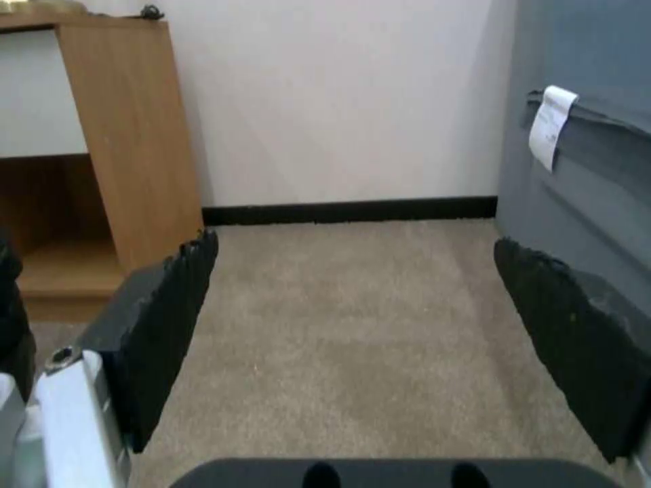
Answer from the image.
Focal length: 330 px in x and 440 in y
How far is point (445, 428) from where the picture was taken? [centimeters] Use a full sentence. The estimated depth of point (445, 428) from the camera is 47.3 cm.
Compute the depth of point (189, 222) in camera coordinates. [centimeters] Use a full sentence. Point (189, 222) appears at a camera distance of 88.3 cm.
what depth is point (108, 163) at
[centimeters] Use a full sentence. Relative to the camera, point (108, 163) sits at a depth of 61.0 cm.
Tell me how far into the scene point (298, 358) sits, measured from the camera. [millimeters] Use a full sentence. Relative to the camera, point (298, 358) sits at a depth of 597 mm.
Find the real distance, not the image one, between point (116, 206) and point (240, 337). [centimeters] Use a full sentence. As the crow flies, point (116, 206) to point (240, 337) is 30.4 cm.
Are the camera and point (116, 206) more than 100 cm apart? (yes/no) no
